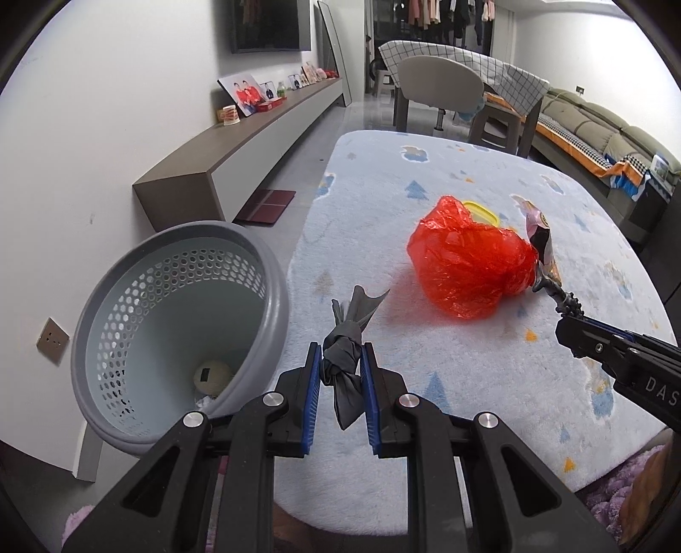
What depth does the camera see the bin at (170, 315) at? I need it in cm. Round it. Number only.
33
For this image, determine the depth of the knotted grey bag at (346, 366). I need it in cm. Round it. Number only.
11
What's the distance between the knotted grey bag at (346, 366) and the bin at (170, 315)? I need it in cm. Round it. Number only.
34
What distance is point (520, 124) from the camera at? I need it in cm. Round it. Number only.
107
